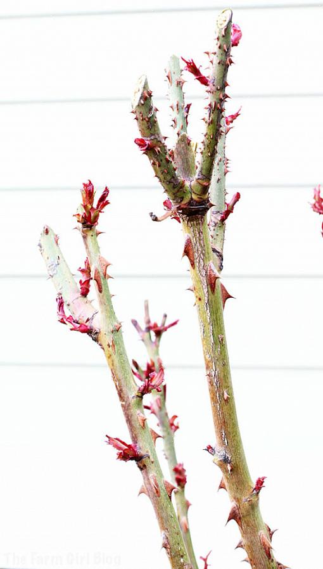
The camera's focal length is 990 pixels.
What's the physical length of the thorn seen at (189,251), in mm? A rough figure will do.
Around 20 mm long.

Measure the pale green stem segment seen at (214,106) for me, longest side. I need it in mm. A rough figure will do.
My estimate is 108 mm.

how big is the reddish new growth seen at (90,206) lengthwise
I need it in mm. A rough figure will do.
27 mm or so.

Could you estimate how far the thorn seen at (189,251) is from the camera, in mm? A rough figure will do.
Roughly 610 mm from the viewpoint.

